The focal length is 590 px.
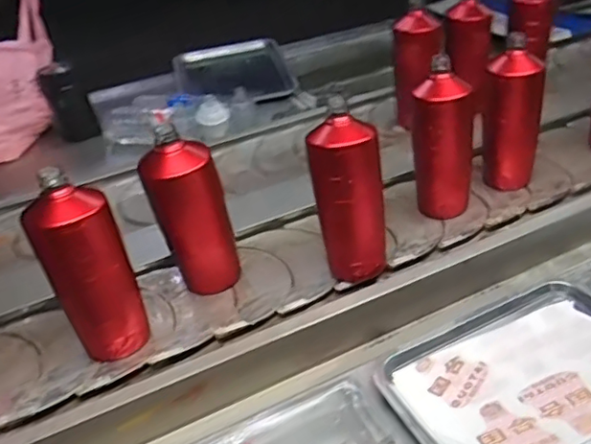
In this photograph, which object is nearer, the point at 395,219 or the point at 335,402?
the point at 335,402

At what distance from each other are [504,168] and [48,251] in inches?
23.21

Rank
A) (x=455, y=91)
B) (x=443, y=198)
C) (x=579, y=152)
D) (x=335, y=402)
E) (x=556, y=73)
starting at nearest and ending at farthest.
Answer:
(x=335, y=402) → (x=455, y=91) → (x=443, y=198) → (x=579, y=152) → (x=556, y=73)

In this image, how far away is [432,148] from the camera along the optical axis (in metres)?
0.752

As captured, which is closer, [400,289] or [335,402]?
[335,402]

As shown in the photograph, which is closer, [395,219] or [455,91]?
[455,91]

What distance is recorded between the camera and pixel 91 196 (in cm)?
61.7

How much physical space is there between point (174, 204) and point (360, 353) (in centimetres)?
27.4

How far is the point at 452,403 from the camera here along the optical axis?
1.863 ft

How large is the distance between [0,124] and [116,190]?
334 millimetres

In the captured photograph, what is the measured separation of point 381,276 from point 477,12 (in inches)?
20.45

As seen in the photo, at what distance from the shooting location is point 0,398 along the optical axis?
0.655 meters

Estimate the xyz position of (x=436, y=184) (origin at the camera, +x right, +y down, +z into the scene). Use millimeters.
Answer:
(191, -50, 782)

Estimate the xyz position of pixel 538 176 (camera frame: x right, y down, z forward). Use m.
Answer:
(0.365, -0.068, 0.850)

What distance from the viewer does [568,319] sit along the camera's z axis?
0.628 m

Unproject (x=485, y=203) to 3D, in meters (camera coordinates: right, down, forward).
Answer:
(0.274, -0.026, 0.823)

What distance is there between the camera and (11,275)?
2.917 ft

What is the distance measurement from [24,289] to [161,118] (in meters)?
0.428

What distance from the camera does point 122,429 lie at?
60.0cm

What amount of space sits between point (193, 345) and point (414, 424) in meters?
0.264

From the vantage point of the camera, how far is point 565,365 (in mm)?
578

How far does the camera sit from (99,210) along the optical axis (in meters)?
0.617

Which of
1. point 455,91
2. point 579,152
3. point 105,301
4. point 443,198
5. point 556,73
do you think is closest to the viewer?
point 105,301
